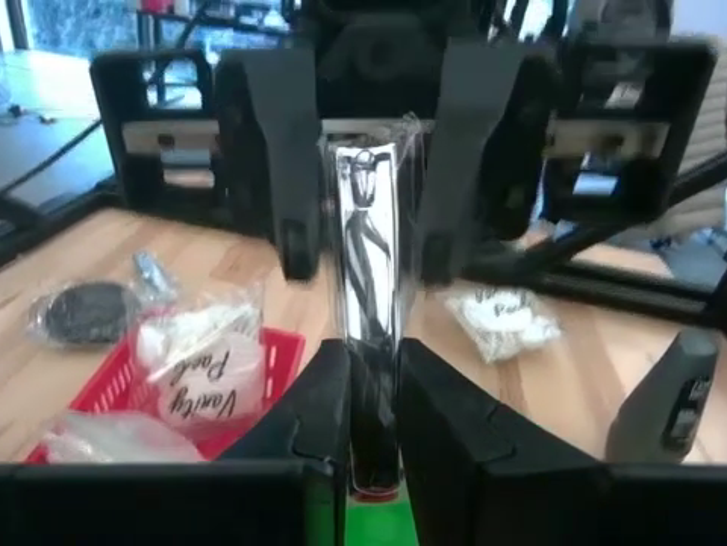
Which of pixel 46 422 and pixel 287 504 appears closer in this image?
pixel 287 504

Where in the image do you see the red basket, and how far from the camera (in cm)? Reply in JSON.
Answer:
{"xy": [283, 361], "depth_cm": 32.7}

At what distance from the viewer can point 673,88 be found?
0.495 feet

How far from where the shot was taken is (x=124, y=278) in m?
0.47

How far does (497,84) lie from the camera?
0.13m

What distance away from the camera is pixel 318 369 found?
0.291 ft

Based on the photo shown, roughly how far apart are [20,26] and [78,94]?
3.830ft

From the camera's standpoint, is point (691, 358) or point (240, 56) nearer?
point (240, 56)

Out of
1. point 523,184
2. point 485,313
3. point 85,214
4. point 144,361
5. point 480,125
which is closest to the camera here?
point 480,125

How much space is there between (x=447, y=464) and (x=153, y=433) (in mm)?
179

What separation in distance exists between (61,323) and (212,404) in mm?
170

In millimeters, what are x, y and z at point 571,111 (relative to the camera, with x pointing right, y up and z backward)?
(65, 51, -158)

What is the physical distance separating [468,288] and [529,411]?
0.18 metres

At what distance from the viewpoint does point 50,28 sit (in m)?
4.33

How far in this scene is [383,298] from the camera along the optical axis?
4.01 inches

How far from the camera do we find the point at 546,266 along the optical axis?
1.823 ft

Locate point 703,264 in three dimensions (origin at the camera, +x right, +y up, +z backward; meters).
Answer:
(1.961, 0.048, -2.934)

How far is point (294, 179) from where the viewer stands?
10.7 cm

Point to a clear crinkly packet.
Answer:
(362, 228)
